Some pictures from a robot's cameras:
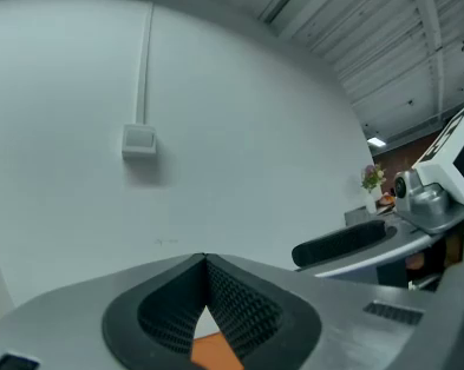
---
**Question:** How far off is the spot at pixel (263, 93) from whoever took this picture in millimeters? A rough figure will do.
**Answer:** 822 millimetres

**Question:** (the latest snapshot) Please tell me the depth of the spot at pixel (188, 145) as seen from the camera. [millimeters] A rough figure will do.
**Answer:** 535 millimetres

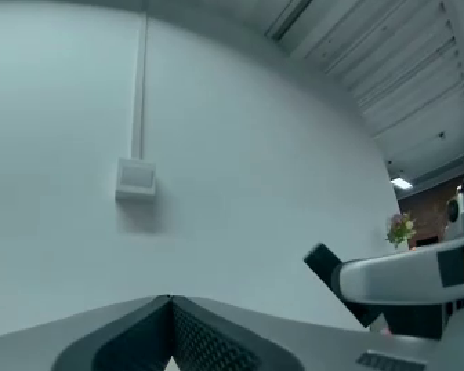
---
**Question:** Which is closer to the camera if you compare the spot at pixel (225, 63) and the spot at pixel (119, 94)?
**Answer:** the spot at pixel (119, 94)

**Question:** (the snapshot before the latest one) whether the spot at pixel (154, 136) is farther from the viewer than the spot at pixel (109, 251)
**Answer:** yes

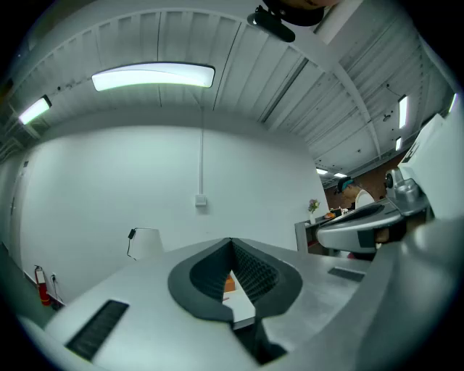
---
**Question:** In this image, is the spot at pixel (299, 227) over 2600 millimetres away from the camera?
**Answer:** no

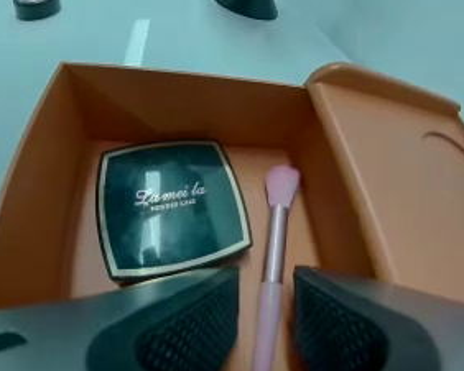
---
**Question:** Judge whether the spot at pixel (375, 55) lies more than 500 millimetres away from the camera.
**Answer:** no

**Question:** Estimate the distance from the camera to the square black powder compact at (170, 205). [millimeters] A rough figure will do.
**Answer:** 118 millimetres

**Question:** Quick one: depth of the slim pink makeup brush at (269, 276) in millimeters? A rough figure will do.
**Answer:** 121 millimetres

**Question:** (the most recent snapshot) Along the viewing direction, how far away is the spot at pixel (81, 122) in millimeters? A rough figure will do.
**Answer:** 125 millimetres

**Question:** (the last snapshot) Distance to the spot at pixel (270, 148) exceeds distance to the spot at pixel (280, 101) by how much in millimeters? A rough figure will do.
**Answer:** 30 millimetres

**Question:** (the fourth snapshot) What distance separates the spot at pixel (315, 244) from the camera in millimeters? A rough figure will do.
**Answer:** 132 millimetres

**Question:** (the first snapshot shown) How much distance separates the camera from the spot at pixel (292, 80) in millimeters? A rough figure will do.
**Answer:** 1050 millimetres

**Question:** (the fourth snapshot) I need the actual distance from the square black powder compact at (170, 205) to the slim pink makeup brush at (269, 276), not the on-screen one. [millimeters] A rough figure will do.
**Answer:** 58 millimetres

